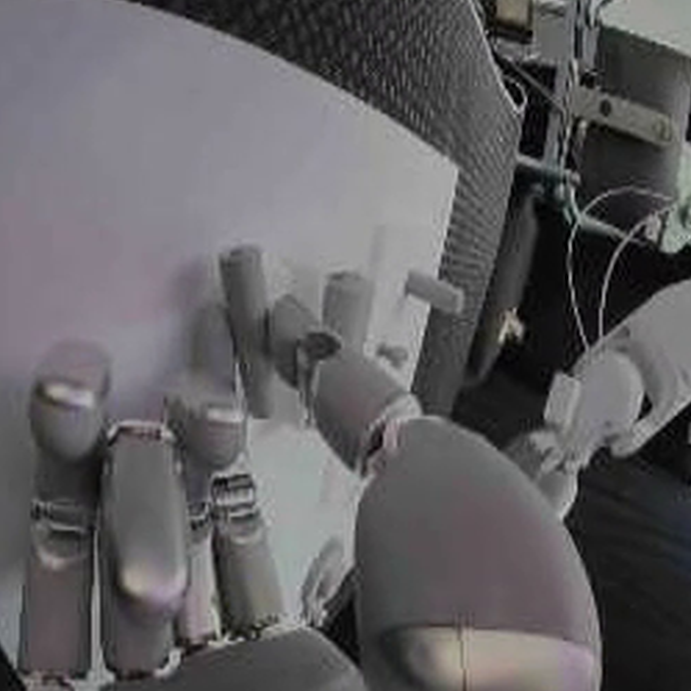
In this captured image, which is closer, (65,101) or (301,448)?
(65,101)

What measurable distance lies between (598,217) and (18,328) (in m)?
1.551

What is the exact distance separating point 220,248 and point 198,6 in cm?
6.7

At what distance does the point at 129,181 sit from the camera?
9.2 cm

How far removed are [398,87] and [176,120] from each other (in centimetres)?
16.0

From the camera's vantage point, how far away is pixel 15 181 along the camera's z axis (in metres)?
0.064

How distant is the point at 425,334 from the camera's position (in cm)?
40.4

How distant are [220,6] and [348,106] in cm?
8.0

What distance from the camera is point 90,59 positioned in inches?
2.85

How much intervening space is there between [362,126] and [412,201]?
87 millimetres

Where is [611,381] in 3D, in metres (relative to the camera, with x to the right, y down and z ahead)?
(0.304, 0.022, 0.370)

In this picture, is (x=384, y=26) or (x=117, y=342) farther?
(x=384, y=26)

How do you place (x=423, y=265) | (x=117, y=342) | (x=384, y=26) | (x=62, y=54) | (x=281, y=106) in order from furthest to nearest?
(x=423, y=265), (x=384, y=26), (x=281, y=106), (x=117, y=342), (x=62, y=54)

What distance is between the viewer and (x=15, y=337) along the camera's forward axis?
0.236 feet

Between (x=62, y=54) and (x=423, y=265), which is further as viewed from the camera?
(x=423, y=265)

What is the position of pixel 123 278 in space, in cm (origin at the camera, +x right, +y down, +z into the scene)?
(-6.5, -1.8, 9.8)

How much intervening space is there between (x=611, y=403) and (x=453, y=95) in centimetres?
30.5

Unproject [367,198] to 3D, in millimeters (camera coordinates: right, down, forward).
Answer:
(14, -67, 209)

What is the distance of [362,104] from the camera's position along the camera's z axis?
0.181 metres

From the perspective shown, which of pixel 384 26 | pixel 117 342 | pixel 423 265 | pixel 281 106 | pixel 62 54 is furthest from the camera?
pixel 423 265

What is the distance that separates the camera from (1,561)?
0.074 metres

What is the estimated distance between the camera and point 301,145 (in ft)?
0.493

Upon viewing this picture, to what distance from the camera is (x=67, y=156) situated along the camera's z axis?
0.075m
